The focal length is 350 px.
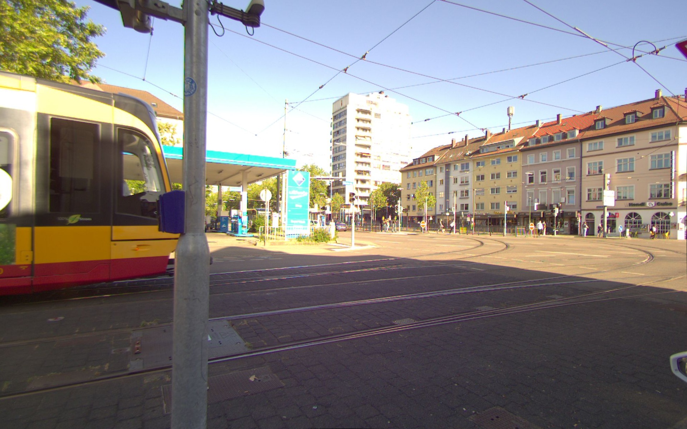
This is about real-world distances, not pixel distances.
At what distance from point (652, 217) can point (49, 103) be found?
61.8 m

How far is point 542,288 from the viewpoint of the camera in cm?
709

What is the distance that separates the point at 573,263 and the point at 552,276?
11.6ft

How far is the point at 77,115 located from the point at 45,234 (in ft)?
5.82

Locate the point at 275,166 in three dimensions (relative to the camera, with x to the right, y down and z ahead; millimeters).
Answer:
(-4917, -3401, 24640)

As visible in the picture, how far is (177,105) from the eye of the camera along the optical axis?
160cm

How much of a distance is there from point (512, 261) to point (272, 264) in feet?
25.2

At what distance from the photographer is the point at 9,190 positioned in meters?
4.92

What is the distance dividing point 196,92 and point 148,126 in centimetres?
504

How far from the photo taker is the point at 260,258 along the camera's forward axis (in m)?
11.8

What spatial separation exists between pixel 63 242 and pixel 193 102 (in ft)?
17.0

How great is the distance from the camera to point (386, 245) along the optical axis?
62.2ft

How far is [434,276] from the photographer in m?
8.11

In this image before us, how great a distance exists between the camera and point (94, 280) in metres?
5.51

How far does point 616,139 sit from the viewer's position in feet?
167

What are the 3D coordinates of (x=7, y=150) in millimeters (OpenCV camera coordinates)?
(-6394, -1210, 6653)

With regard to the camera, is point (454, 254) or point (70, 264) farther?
point (454, 254)

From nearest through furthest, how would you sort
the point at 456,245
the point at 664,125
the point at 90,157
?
the point at 90,157, the point at 456,245, the point at 664,125

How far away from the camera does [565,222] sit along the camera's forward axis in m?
56.6

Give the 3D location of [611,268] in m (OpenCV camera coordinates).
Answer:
(7.69, 1.44, 10.22)

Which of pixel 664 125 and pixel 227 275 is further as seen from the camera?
pixel 664 125

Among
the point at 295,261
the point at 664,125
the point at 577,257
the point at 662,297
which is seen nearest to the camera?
the point at 662,297

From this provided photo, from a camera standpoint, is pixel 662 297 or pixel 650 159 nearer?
pixel 662 297
